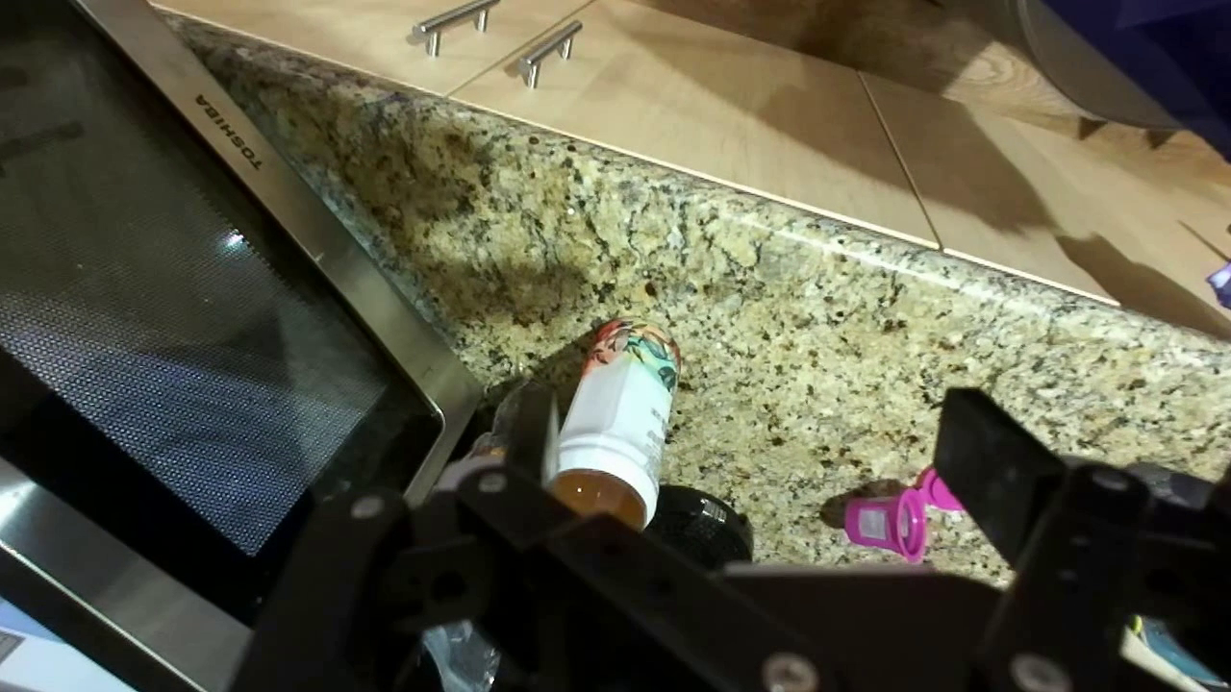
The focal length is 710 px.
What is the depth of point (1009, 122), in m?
1.071
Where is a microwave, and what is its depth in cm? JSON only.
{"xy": [233, 381], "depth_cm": 36.2}
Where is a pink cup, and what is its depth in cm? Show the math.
Position in the image: (887, 520)
Endpoints: (845, 525), (925, 525)
Size in pixels = 925 - 845 = 80 px
Real size ~ 5.7 cm
Depth = focal length * real size / size in pixels = 710 * 5.7 / 80 = 50.6 cm
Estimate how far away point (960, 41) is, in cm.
109.6
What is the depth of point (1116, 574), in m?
0.087
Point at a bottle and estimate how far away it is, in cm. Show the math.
Position in the image: (613, 435)
Endpoints: (570, 408), (666, 432)
Size in pixels = sqrt((666 - 570)**2 + (432 - 408)**2) = 99 px
Real size ~ 5.7 cm
Depth = focal length * real size / size in pixels = 710 * 5.7 / 99 = 40.9 cm
